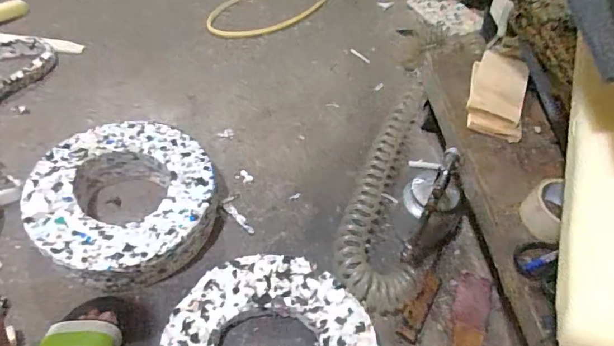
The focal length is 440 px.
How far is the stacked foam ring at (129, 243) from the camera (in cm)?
77.8
